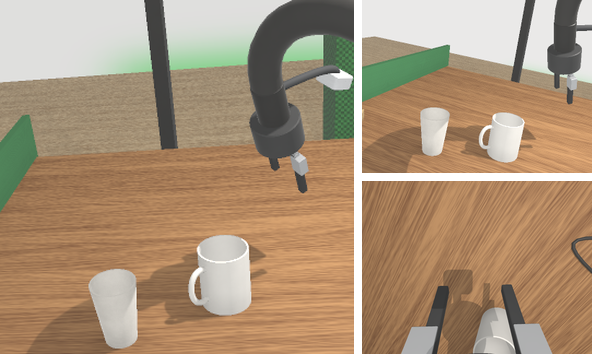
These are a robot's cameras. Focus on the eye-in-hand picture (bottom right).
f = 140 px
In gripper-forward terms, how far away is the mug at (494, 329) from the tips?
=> 0.038 m
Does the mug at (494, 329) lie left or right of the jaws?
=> Right
